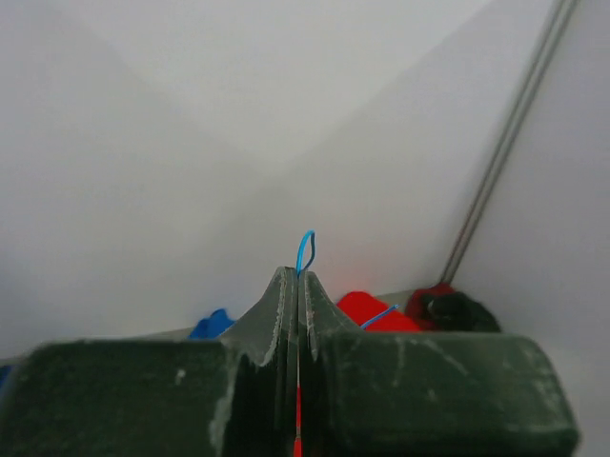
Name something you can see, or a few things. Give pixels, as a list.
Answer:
- thin blue cable [307,235]

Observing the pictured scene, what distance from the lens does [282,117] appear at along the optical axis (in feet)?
2.261

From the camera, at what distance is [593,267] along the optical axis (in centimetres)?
73.1

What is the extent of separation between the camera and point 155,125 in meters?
0.623

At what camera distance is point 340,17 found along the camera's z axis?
62.6cm

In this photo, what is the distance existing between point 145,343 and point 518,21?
93.7 centimetres

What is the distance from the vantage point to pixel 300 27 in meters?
0.614

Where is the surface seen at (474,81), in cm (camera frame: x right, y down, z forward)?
(35.5, -31.5, 78.3)

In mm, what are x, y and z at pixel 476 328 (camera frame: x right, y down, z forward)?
(368, 213, 804)

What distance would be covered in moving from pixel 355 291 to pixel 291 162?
1.429ft

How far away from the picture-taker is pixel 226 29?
57.9 centimetres

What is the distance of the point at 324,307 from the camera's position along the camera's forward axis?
0.097m

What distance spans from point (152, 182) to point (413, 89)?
53.4cm

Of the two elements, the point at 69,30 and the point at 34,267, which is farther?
the point at 34,267

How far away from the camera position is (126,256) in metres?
0.737

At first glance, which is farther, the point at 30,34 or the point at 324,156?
the point at 324,156

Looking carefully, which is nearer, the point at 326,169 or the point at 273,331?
the point at 273,331

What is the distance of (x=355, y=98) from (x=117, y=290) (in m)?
0.621
